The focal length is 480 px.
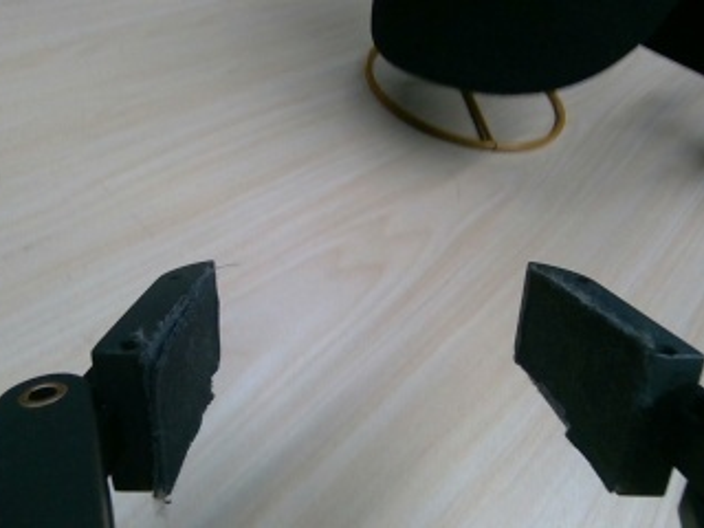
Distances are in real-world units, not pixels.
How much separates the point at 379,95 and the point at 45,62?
225 mm

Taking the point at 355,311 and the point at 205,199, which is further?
the point at 205,199

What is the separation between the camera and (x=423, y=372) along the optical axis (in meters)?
0.212

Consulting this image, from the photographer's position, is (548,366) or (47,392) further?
(548,366)

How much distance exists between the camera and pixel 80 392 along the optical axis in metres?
0.063

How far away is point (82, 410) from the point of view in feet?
0.195

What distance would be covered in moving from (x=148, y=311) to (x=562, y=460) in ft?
0.608

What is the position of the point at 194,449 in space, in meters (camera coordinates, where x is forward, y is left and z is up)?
(0.172, 0.058, -0.068)

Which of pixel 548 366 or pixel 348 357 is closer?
pixel 548 366

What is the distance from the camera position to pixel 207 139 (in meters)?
0.282

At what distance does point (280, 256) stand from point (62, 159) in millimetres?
132

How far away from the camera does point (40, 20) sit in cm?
32.8

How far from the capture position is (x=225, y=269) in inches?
8.88

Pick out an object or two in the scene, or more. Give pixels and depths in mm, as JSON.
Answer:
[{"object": "cap", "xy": [511, 38], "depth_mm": 235}]

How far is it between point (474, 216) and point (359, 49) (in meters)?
0.194

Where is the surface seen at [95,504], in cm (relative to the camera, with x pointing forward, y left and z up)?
(4.6, 2.6, -2.4)

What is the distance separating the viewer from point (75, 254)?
213mm

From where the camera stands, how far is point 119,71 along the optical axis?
1.014 ft
